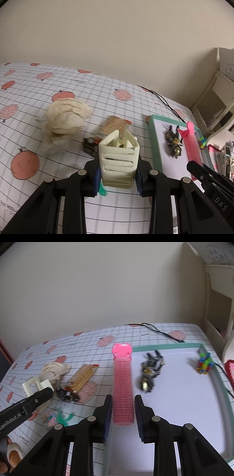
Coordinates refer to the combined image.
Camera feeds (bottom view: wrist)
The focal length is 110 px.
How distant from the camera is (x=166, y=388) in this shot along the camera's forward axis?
0.205 m

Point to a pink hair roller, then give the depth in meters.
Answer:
(123, 391), 0.114 meters

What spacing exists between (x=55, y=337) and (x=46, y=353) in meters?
0.238

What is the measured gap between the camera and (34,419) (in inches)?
8.64

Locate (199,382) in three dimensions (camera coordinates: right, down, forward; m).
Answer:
(0.178, 0.048, 0.189)

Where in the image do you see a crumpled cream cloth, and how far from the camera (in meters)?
(54, 372), 0.269 meters

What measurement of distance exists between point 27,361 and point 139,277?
74.6cm

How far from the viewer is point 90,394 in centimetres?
24.6

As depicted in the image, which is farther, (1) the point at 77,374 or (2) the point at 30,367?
(2) the point at 30,367

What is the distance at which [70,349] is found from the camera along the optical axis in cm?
43.5

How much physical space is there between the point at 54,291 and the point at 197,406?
0.749m

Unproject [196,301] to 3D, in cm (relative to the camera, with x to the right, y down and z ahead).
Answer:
(35.4, -27.2, 35.7)

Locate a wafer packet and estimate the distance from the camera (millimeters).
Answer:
[82,379], 260 millimeters

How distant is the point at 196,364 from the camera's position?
22.4cm

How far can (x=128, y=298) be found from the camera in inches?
17.45

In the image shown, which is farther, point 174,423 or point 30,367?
point 30,367

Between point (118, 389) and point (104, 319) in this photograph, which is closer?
point (118, 389)

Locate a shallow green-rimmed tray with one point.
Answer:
(224, 391)

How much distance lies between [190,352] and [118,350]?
0.738 feet

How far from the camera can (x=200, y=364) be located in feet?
0.628

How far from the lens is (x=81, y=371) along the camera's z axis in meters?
0.274
